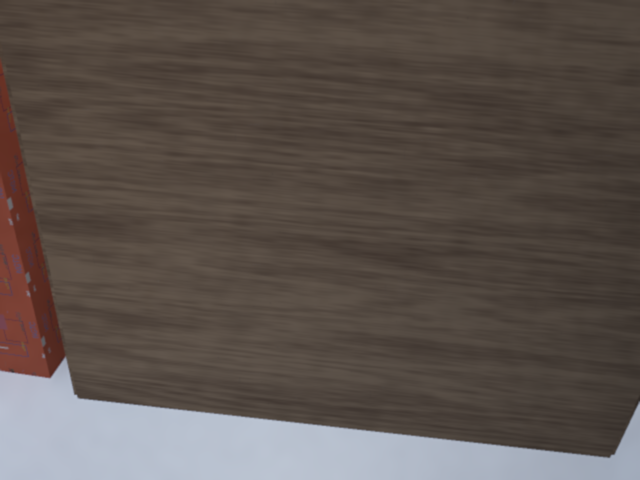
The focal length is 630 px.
the spot at pixel x=597, y=336 depth estimate:
44.0 cm
real distance the spot at pixel x=50, y=53 to the spot at pixel x=419, y=346:
31.2 cm
the spot at pixel x=215, y=278 camera distance:
44.4 cm
extra depth of the spot at pixel x=201, y=474 over the spot at pixel x=506, y=119:
10.7 cm
estimated depth of the spot at pixel x=50, y=53:
36.6 cm
the spot at pixel x=419, y=346 vs the spot at pixel x=617, y=120 nearer camera:
the spot at pixel x=617, y=120
